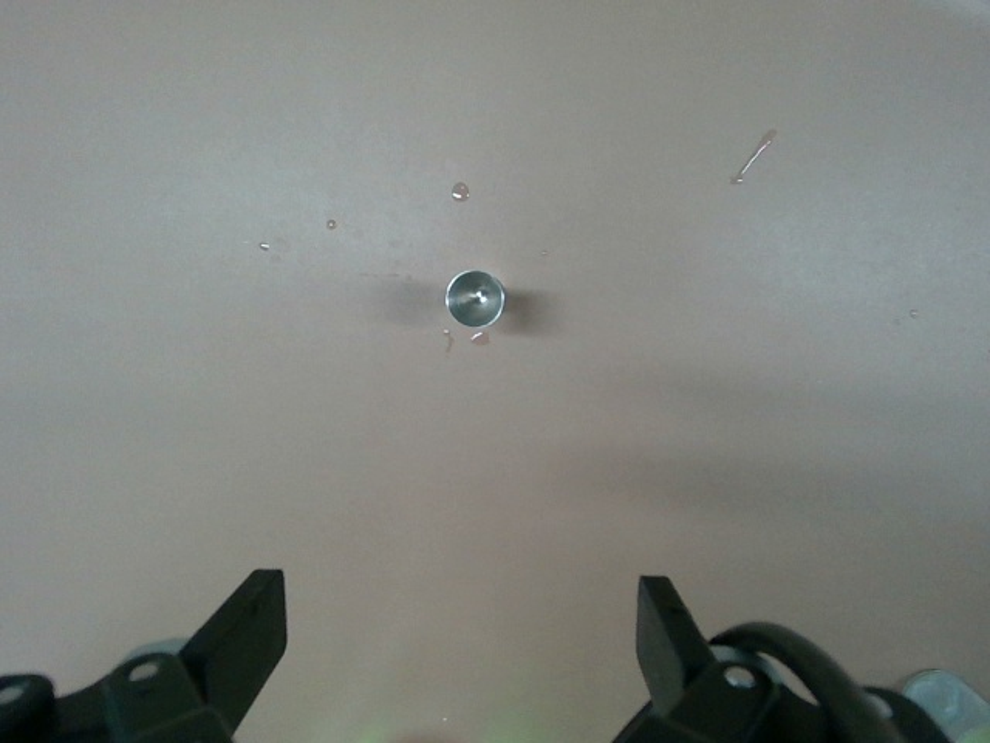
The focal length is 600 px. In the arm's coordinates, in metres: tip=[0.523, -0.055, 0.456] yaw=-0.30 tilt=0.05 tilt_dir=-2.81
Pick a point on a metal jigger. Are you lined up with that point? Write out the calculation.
Metal jigger: at (480, 308)
Where the gripper would land: (508, 385)
Error right in the picture ≈ -0.023 m
Error up in the picture ≈ 0.080 m
Picture right, in the arm's axes = (cos(yaw), sin(yaw)) = (cos(-0.30), sin(-0.30)) = (0.955, -0.296)
Picture up, in the arm's axes = (-sin(yaw), cos(yaw)) = (0.296, 0.955)
Move = error right · picture right + error up · picture up = -0.023 · (0.955, -0.296) + 0.080 · (0.296, 0.955) = (0.002, 0.083) m
Target = tip + move = (0.523, -0.055) + (0.002, 0.083) = (0.525, 0.028) m
Length of the move = √(0.002² + 0.083²) = 0.083 m
Lined up (within 0.02 m)? 0.083 ≥ 0.02, so no
